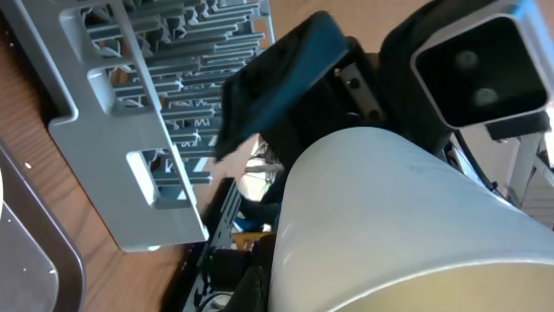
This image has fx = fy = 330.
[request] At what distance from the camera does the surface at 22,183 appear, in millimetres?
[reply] Approx. 227 mm
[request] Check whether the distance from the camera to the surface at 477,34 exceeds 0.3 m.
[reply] No
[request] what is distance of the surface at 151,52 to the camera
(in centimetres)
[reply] Approx. 39.1 cm
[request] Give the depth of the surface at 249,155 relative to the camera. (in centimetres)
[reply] Approx. 80.4 cm
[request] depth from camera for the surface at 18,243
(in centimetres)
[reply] Approx. 23.0 cm
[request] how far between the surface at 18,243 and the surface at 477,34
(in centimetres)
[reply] Approx. 30.5 cm
